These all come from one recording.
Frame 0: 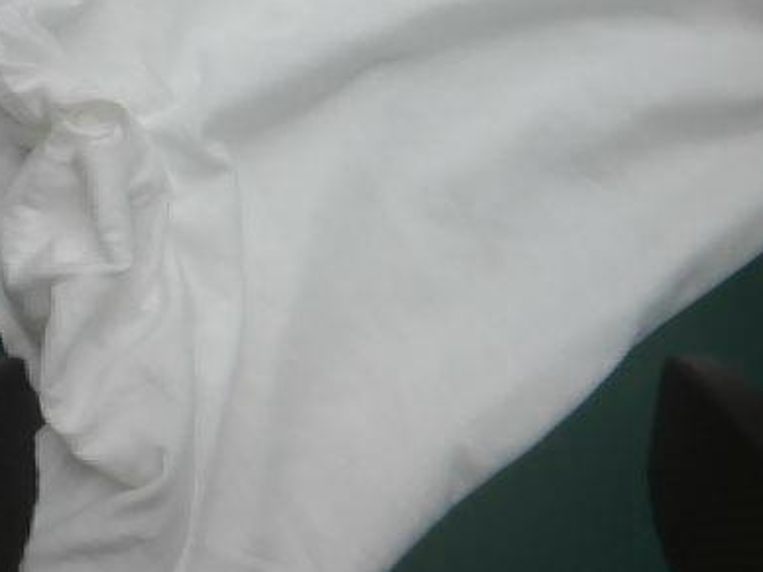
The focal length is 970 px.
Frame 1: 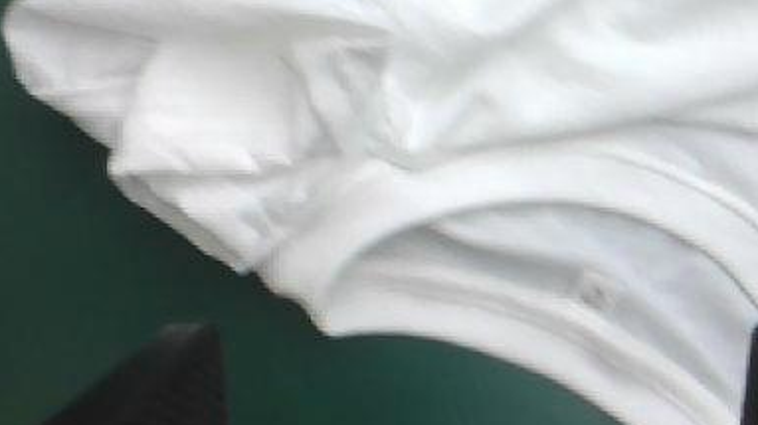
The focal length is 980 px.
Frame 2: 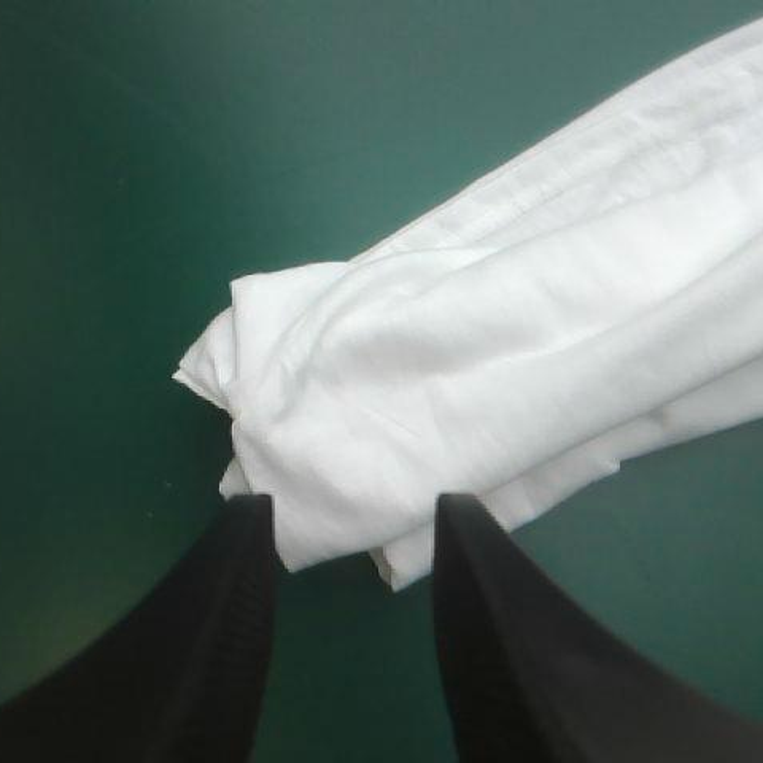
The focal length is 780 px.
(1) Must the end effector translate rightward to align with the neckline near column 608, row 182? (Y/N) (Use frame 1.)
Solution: Y.
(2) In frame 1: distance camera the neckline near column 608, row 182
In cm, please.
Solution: 33.2 centimetres.
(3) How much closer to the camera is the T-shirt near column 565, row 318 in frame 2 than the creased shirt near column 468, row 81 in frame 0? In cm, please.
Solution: 10.0 centimetres.
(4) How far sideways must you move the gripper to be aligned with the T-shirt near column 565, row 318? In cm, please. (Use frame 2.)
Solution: 7.4 centimetres to the right.
